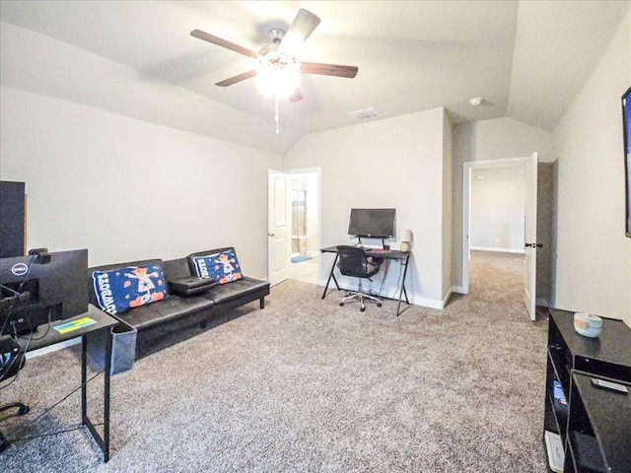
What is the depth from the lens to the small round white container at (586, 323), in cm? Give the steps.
Opposite edges: (573, 324), (602, 324)
Actual size across the line of sight ≈ 13.7 cm
Apparent size = 602 − 573 = 29 px
Focal length ≈ 280 px
Depth = focal length × actual size ÷ apparent size = 280 × 13.7 ÷ 29 = 132.3 cm
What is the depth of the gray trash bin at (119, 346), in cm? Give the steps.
Opposite edges: (119, 324), (119, 374)
Actual size across the line of sight ≈ 28.8 cm
Apparent size = 374 − 324 = 50 px
Depth = focal length × actual size ÷ apparent size = 280 × 28.8 ÷ 50 = 161.3 cm
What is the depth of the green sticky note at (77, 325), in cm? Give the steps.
Opposite edges: (56, 331), (93, 319)
Actual size across the line of sight ≈ 20.5 cm
Apparent size = √((93 − 56)² + (331 − 319)²) = 39 px
Depth = focal length × actual size ÷ apparent size = 280 × 20.5 ÷ 39 = 147.2 cm
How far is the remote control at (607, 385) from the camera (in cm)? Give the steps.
Opposite edges: (591, 381), (628, 391)
Actual size across the line of sight ≈ 13.3 cm
Apparent size = √((628 − 591)² + (391 − 381)²) = 38 px
Depth = focal length × actual size ÷ apparent size = 280 × 13.3 ÷ 38 = 98.0 cm
